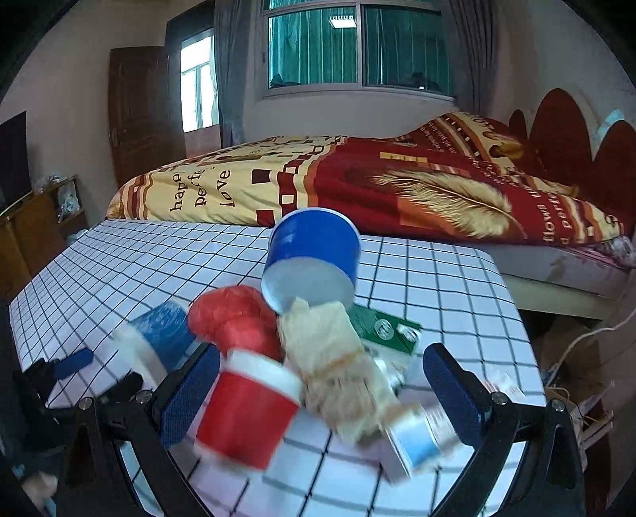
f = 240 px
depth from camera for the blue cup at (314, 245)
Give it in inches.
6.5 in
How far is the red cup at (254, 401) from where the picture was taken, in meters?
0.135 m
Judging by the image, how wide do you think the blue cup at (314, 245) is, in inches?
2.5 in
